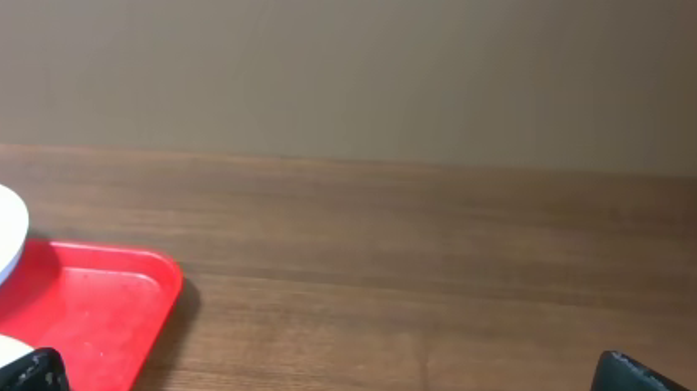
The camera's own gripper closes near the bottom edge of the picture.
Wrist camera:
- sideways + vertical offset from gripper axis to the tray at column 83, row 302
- Left: 175 millimetres and down: 169 millimetres.
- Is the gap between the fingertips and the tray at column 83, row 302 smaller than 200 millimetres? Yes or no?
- No.
